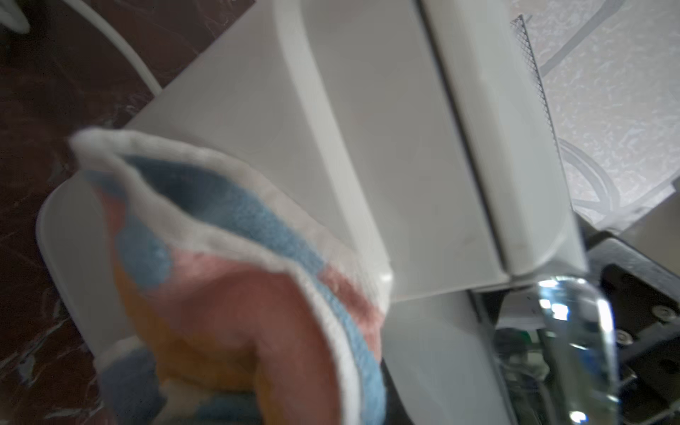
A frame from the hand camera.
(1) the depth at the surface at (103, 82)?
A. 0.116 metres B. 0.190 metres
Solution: B
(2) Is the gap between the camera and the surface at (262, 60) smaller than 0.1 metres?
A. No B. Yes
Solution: B
